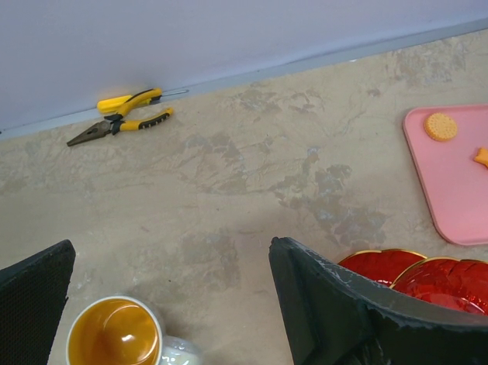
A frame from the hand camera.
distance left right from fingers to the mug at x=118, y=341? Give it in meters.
0.085 left

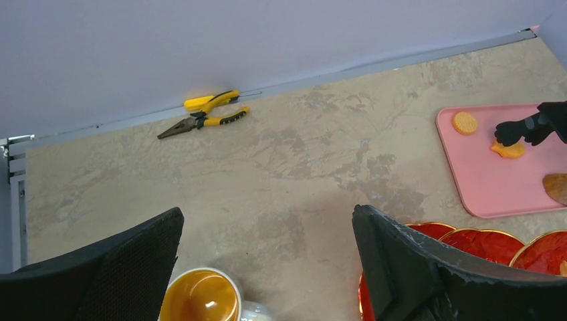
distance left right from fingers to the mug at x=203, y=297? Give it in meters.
0.111 left

